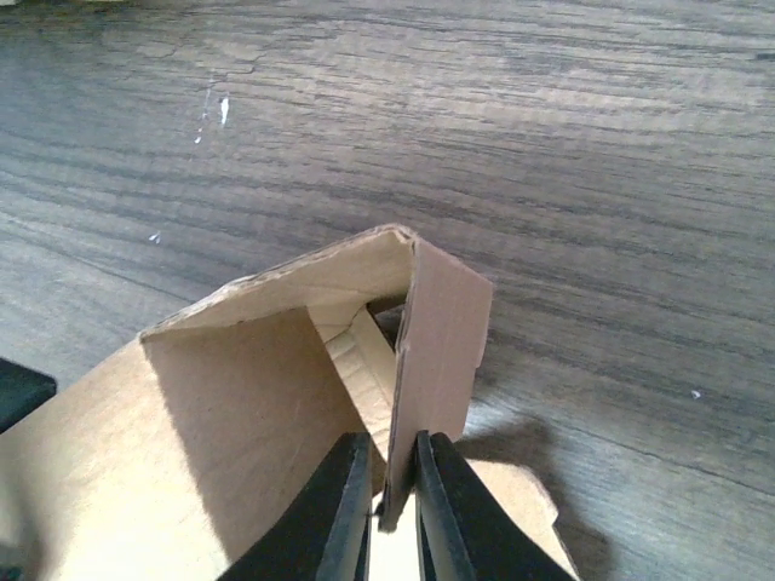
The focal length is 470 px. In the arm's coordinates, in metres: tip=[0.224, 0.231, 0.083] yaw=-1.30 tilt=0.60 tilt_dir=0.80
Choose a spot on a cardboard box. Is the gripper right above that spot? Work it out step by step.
Cardboard box: at (151, 471)
Where the gripper would land: (392, 461)
Gap right in the image ≈ -0.037 m
Gap up in the image ≈ 0.001 m
Image right, in the arm's axes = (cos(yaw), sin(yaw)) = (cos(-1.30), sin(-1.30)) = (0.267, -0.964)
Image up, in the arm's axes = (-sin(yaw), cos(yaw)) = (0.964, 0.267)
Move = gap right * image right + gap up * image up = -0.037 * (0.267, -0.964) + 0.001 * (0.964, 0.267) = (-0.009, 0.036) m
New position = tip + move = (0.224, 0.231) + (-0.009, 0.036) = (0.215, 0.267) m
Length of the move = sqrt((-0.009)^2 + 0.036^2) = 0.037 m
Lined up (within 0.02 m)? 0.037 >= 0.02, so no
